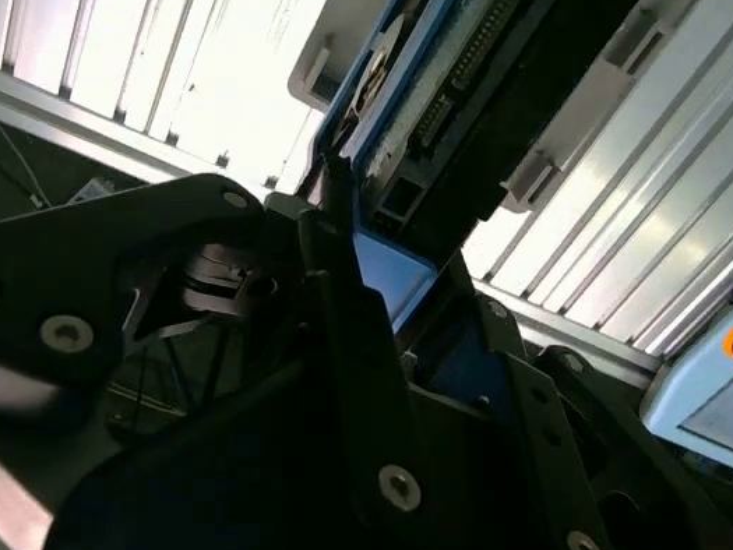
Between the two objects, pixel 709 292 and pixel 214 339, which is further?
pixel 214 339

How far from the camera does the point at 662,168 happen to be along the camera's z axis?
0.429 meters

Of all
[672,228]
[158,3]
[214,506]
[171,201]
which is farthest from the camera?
[672,228]

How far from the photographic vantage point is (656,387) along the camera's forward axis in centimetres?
52.2

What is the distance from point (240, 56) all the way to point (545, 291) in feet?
1.029

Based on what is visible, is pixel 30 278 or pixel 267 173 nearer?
pixel 30 278

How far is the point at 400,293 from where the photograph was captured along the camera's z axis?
0.124 m

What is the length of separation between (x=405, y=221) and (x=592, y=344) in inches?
17.97

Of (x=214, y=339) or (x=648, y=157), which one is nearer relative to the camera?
(x=648, y=157)

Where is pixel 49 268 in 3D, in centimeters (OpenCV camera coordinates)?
(-4.2, -0.1, 7.1)

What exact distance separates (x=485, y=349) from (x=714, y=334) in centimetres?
45.9

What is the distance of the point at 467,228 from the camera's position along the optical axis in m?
0.119

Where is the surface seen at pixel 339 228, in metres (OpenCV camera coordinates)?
(-0.006, -0.010, 0.116)

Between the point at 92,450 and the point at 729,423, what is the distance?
0.616m

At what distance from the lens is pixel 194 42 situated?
366 millimetres

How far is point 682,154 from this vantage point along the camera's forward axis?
42.3 cm

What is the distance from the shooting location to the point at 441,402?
0.305 ft

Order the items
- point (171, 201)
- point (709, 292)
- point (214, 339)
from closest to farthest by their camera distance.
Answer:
point (171, 201) → point (709, 292) → point (214, 339)

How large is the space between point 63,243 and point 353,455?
0.050m

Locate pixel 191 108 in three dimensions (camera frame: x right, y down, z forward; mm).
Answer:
(-126, -120, 390)

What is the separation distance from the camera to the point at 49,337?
0.207 feet

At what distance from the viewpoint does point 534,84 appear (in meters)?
0.103

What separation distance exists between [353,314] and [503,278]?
1.337 feet
